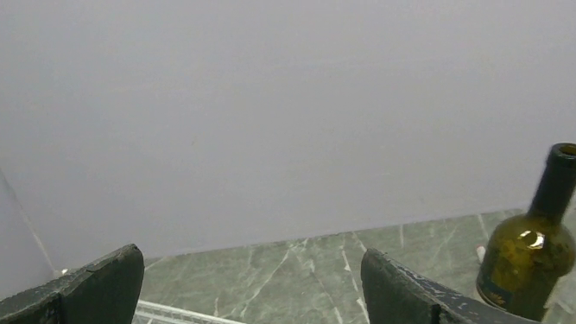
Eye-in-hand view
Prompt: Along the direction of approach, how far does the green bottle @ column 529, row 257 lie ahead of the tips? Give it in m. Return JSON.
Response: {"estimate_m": 0.109}

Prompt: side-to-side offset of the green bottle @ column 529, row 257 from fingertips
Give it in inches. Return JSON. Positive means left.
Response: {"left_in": -10.1}

